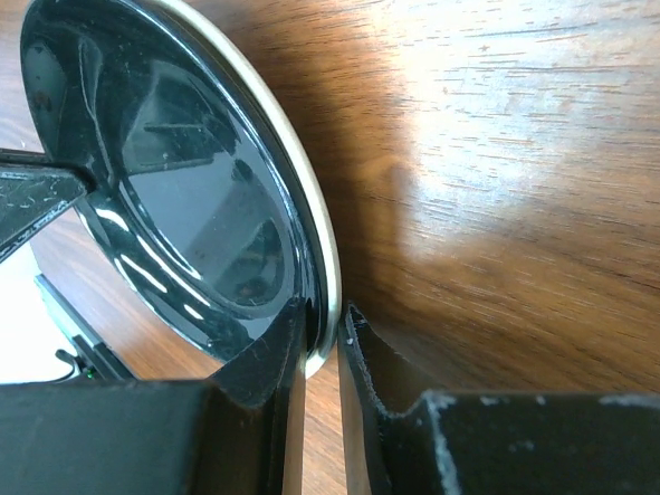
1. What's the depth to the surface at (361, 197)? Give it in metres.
0.129
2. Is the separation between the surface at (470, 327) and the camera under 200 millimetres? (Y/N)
Y
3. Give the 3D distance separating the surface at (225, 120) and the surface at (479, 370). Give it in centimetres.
10.4
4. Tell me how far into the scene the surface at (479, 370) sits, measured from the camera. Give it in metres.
0.119
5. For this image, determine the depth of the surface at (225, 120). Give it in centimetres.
13.5
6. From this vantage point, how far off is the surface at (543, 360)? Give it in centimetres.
10.4
